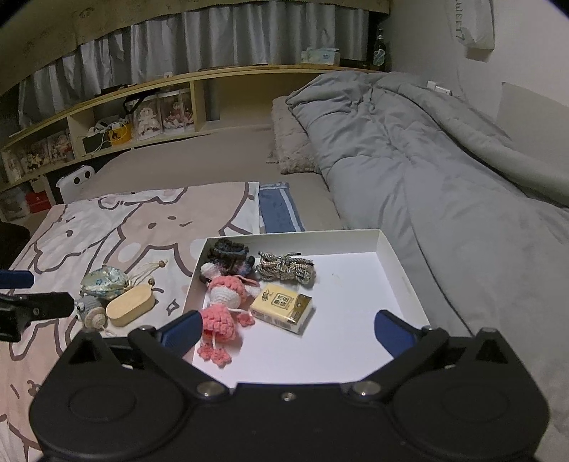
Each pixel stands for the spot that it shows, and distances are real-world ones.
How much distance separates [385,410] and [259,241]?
1.396ft

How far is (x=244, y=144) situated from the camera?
1027 millimetres

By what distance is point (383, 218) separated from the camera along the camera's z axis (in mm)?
475

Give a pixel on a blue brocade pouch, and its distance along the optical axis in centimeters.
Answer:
(102, 282), 37.0 centimeters

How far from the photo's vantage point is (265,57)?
46.89 inches

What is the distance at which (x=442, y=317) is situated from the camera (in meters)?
0.30

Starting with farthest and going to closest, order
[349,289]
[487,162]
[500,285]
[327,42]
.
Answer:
1. [327,42]
2. [487,162]
3. [349,289]
4. [500,285]

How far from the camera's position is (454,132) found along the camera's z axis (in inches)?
22.67

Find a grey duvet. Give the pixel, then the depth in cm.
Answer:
(428,148), 55.6 cm

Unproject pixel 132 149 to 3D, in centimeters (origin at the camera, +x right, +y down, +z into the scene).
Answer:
(-74.0, -40.7, 110.8)

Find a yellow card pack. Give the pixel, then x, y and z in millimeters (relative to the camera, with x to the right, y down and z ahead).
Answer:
[283,307], at (-2, 105, 355)

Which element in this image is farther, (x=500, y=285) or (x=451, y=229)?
(x=451, y=229)

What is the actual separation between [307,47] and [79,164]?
1376mm

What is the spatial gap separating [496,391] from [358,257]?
445 millimetres

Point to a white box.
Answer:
[400,270]

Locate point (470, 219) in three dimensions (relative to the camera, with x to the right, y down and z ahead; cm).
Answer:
(28.5, -2.3, 33.8)

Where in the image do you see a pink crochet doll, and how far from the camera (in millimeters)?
(220, 309), 332 millimeters

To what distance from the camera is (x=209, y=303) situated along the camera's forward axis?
348 millimetres

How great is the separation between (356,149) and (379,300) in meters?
0.41

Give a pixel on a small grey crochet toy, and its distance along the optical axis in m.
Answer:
[89, 311], 0.328 m

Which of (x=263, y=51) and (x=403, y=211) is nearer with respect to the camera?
(x=403, y=211)

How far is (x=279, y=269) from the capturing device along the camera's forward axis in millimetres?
409

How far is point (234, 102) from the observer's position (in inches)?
51.15
